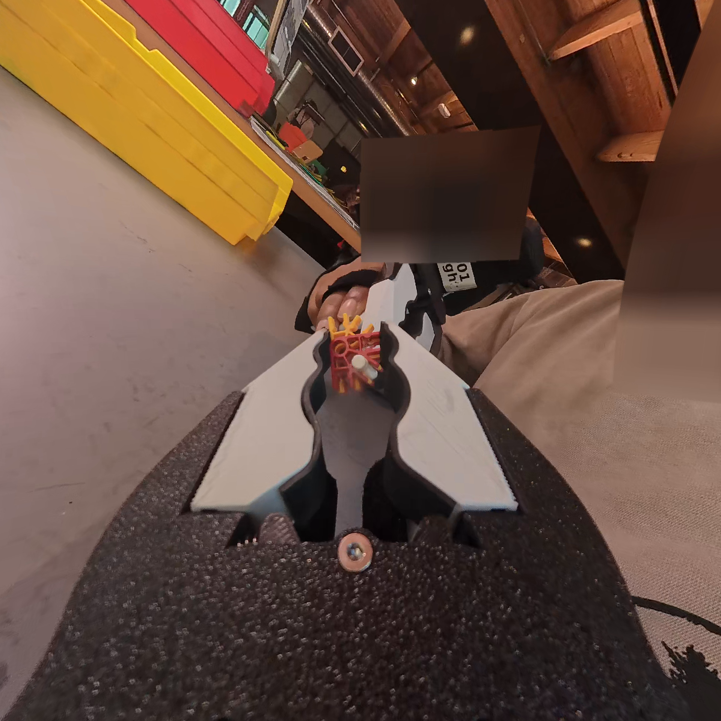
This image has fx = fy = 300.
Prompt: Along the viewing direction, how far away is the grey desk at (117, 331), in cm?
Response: 18.5 cm

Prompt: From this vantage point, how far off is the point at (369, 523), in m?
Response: 0.216 m

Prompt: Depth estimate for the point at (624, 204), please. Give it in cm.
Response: 378.5 cm

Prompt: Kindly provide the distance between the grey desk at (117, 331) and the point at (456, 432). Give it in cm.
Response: 20.6 cm

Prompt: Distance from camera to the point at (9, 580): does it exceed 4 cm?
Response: Yes

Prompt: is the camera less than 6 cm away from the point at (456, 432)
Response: No

